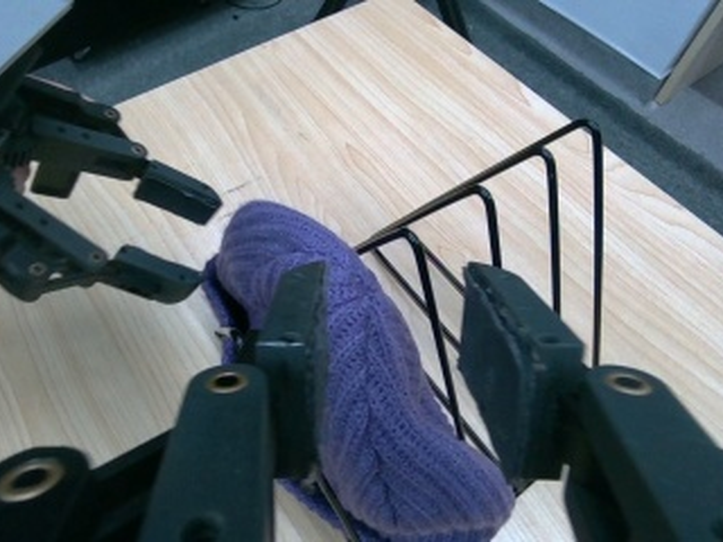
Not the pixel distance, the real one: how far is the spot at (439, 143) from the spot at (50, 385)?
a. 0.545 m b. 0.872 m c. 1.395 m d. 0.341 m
d

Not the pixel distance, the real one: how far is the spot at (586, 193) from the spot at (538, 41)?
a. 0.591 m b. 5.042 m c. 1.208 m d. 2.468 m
c

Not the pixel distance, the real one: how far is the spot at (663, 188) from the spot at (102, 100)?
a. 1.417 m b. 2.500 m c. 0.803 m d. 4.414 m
a

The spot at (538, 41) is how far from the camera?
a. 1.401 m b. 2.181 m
a

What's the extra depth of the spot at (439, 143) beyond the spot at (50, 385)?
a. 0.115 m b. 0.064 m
a

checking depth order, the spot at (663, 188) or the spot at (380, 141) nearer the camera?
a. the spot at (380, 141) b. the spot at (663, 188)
a

